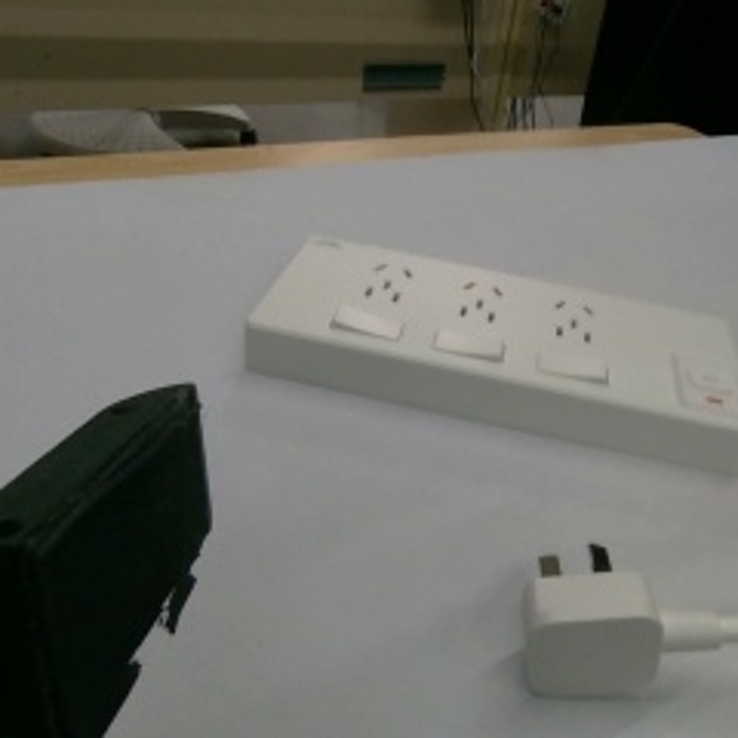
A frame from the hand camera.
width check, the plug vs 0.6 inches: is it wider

Yes

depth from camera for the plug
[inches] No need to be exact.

7 inches from the camera.

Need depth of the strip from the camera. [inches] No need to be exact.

Estimated at 11 inches.

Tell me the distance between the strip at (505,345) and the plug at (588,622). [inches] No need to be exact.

Estimated: 5 inches.

